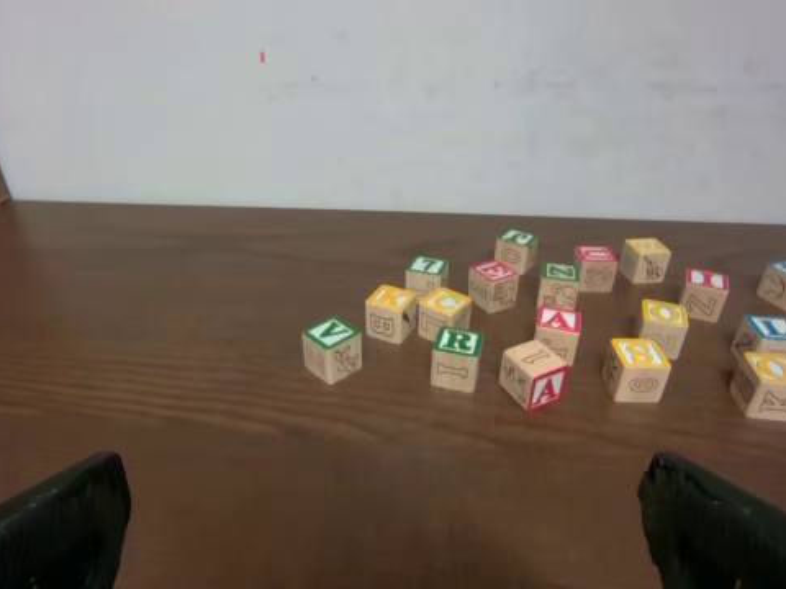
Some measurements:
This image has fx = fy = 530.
**Question:** Assuming the lens faces south, is the cube @ (x=534, y=370) east or west of the block @ (x=334, y=336)?
**Answer:** west

**Question:** To push the cube @ (x=534, y=370) closer to the block @ (x=334, y=336), which way in the camera image should the gripper shove it, left or right?
**Answer:** left

